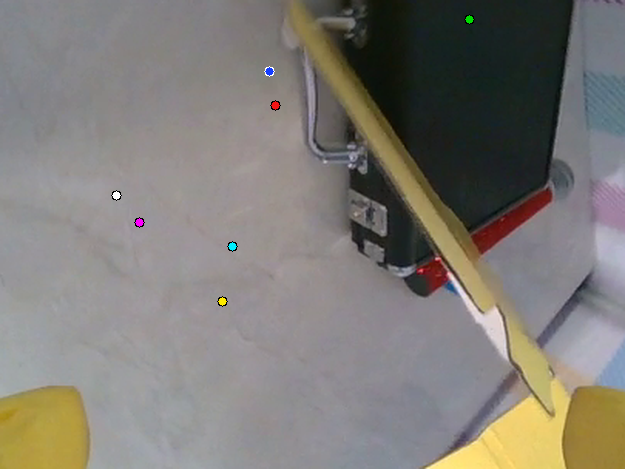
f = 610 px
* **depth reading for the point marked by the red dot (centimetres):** 40
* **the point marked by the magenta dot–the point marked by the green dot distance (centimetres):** 25
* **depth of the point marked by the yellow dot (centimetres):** 45
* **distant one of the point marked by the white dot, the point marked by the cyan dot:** point marked by the cyan dot
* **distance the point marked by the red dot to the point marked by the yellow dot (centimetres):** 15
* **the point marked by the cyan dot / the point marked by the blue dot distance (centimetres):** 12
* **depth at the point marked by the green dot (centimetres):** 39
